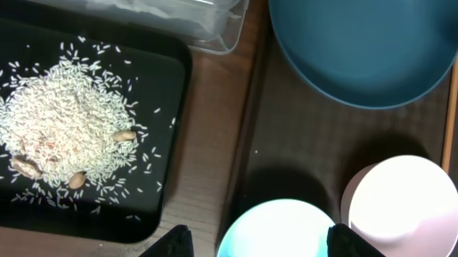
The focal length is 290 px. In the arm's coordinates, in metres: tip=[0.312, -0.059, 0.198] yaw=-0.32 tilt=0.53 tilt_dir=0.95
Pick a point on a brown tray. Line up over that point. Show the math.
Brown tray: pixel (312, 138)
Where the gripper would land: (222, 178)
Gap right in the image: about 0.095 m
Gap up in the image: about 0.043 m
Image right, in the arm's axes = (cos(yaw), sin(yaw)) = (cos(-0.32), sin(-0.32)) = (0.949, -0.315)
Image up, in the arm's axes = (-sin(yaw), cos(yaw)) = (0.315, 0.949)
Move = gap right * image right + gap up * image up = 0.095 * (0.949, -0.315) + 0.043 * (0.315, 0.949) = (0.104, 0.011) m
Target = tip + move = (0.312, -0.059) + (0.104, 0.011) = (0.416, -0.048) m
Length of the move = sqrt(0.104^2 + 0.011^2) = 0.105 m
Lined up already (within 0.02 m)? 0.105 >= 0.02, so no
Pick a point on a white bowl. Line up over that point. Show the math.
White bowl: pixel (401, 206)
Where the gripper would land: (222, 178)
Gap right in the image: about 0.196 m
Gap up in the image: about -0.032 m
Image right, in the arm's axes = (cos(yaw), sin(yaw)) = (cos(-0.32), sin(-0.32)) = (0.949, -0.315)
Image up, in the arm's axes = (-sin(yaw), cos(yaw)) = (0.315, 0.949)
Move = gap right * image right + gap up * image up = 0.196 * (0.949, -0.315) + (-0.032) * (0.315, 0.949) = (0.176, -0.092) m
Target = tip + move = (0.312, -0.059) + (0.176, -0.092) = (0.488, -0.151) m
Length of the move = sqrt(0.176^2 + (-0.092)^2) = 0.199 m
Lined up already (within 0.02 m)? 0.199 >= 0.02, so no
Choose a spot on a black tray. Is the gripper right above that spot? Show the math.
Black tray: pixel (30, 26)
Where the gripper would land: (222, 178)
Gap right in the image: about -0.185 m
Gap up in the image: about 0.145 m
Image right, in the arm's axes = (cos(yaw), sin(yaw)) = (cos(-0.32), sin(-0.32)) = (0.949, -0.315)
Image up, in the arm's axes = (-sin(yaw), cos(yaw)) = (0.315, 0.949)
Move = gap right * image right + gap up * image up = -0.185 * (0.949, -0.315) + 0.145 * (0.315, 0.949) = (-0.130, 0.196) m
Target = tip + move = (0.312, -0.059) + (-0.130, 0.196) = (0.182, 0.137) m
Length of the move = sqrt((-0.130)^2 + 0.196^2) = 0.235 m
Lined up (within 0.02 m)? 0.235 >= 0.02, so no
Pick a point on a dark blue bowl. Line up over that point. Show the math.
Dark blue bowl: pixel (369, 29)
Where the gripper would land: (222, 178)
Gap right in the image: about 0.162 m
Gap up in the image: about 0.167 m
Image right, in the arm's axes = (cos(yaw), sin(yaw)) = (cos(-0.32), sin(-0.32)) = (0.949, -0.315)
Image up, in the arm's axes = (-sin(yaw), cos(yaw)) = (0.315, 0.949)
Move = gap right * image right + gap up * image up = 0.162 * (0.949, -0.315) + 0.167 * (0.315, 0.949) = (0.206, 0.107) m
Target = tip + move = (0.312, -0.059) + (0.206, 0.107) = (0.518, 0.048) m
Length of the move = sqrt(0.206^2 + 0.107^2) = 0.232 m
Lined up already (within 0.02 m)? 0.232 >= 0.02, so no
